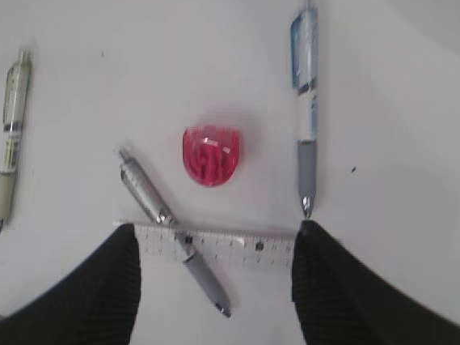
Laterally, the grey pen at (169, 226) lies away from the gripper tips by 29 millimetres to the left.
The side-to-side move that centers the gripper on the blue-grey pen at (305, 120) is 61 millimetres to the right.
The distance between the lens and the blue-grey pen at (305, 120) is 252 millimetres.
Distance from the claw tips to the pink pencil sharpener is estimated at 140 millimetres.
